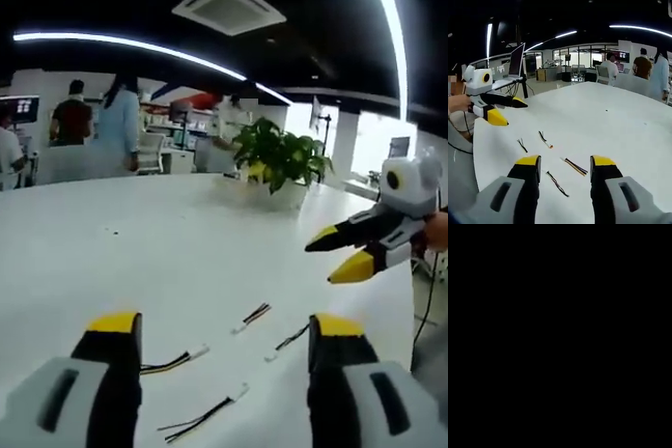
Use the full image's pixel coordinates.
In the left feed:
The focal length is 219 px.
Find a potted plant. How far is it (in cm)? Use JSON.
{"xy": [279, 156], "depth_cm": 71.7}
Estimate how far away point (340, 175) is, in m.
4.77
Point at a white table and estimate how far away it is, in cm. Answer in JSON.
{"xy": [55, 257], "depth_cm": 30.9}
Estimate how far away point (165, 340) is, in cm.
21.9
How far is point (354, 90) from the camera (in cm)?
380.7
